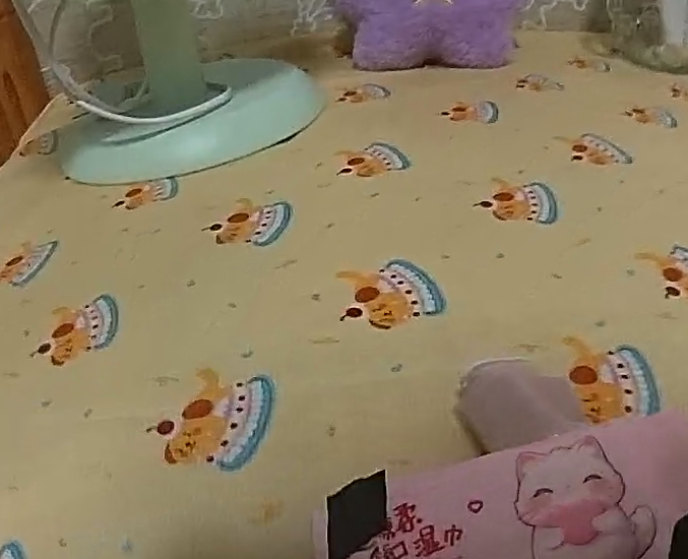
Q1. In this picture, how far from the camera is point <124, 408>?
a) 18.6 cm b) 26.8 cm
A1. a

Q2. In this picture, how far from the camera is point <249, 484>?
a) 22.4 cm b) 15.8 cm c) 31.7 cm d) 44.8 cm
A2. b

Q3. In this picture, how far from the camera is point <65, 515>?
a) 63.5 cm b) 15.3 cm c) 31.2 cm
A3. b

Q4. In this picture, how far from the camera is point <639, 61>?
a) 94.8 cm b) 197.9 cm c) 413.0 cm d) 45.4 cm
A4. d

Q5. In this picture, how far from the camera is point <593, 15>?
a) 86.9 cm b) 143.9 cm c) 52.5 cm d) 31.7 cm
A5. c

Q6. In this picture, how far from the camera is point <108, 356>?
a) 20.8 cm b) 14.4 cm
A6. a

